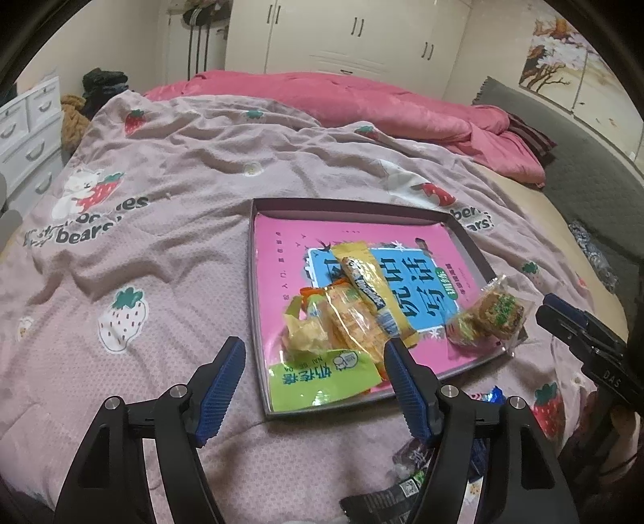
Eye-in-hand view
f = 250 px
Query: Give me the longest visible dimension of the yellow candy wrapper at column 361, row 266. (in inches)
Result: Approximately 4.7 in.
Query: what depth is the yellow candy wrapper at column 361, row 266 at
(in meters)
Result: Approximately 0.230 m.
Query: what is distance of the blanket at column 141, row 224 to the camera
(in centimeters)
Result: Approximately 22.7 cm.
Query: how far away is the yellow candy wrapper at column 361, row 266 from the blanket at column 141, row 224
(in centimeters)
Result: Approximately 24.5 cm.
